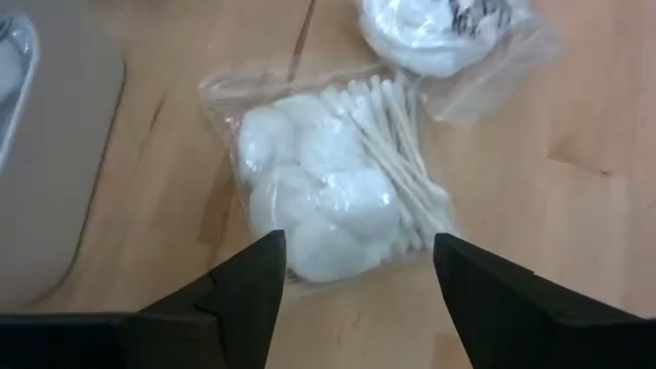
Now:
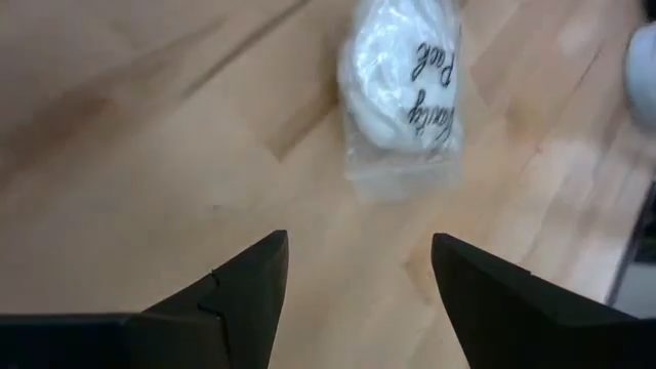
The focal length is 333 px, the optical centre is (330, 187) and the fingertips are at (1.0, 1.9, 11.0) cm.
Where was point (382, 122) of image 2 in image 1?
[436, 54]
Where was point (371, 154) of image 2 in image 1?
[446, 85]
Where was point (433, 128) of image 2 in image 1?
[488, 19]
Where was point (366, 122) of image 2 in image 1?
[422, 65]
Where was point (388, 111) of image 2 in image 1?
[433, 41]
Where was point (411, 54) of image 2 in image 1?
out of view
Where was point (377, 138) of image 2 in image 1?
[441, 70]
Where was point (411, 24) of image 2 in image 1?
out of view
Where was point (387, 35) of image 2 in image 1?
out of view
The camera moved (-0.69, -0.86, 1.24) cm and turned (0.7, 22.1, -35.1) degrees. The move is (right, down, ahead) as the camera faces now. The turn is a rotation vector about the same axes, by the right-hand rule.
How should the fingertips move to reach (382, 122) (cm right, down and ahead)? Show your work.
Match in image 1: (436, 54)
Lens distortion: small
With the camera's turn undone = (436, 54) rotated by (-0.7, -22.1, 35.1) degrees = (362, 110)
Shift in x = 362 - 382 = -20 px
Pixels from centre = 362 - 330 = 32 px
Depth = (focal length * move right - pixels from centre * move ahead) / shift = (333 * (-0.69) - 32 * 1.24) / (-20) = (-229.77 - 39.68) / (-20) = -269.45 / (-20) = 13.5 cm
Right of the camera = (x - centre x) * depth / focal length = (382 - 330) * 13.5 / 333 = 2.1 cm
Down from the camera = (y - centre y) * depth / focal length = (122 - 187) * 13.5 / 333 = -2.6 cm
From the fingertips = (right, down, depth) - fingertips = (2.1, -2.6, 13.5) - (1.0, 1.9, 11.0) = (1.1, -4.5, 2.5) cm
Is that point where the fingertips would close? no
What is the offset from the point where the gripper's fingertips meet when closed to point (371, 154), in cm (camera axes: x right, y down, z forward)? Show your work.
Match in image 1: (446, 85)
Lens distortion: small
With the camera's turn undone = (446, 85) rotated by (-0.7, -22.1, 35.1) degrees = (353, 139)
Shift in x = 353 - 371 = -18 px
Pixels from centre = 353 - 330 = 23 px
Depth = (focal length * move right - pixels from centre * move ahead) / shift = (333 * (-0.69) - 23 * 1.24) / (-18) = (-229.77 - 28.52) / (-18) = -258.29 / (-18) = 14.3 cm
Right of the camera = (x - centre x) * depth / focal length = (371 - 330) * 14.3 / 333 = 1.8 cm
Down from the camera = (y - centre y) * depth / focal length = (154 - 187) * 14.3 / 333 = -1.4 cm
From the fingertips = (right, down, depth) - fingertips = (1.8, -1.4, 14.3) - (1.0, 1.9, 11.0) = (0.8, -3.3, 3.3) cm
Is that point where the fingertips would close? no
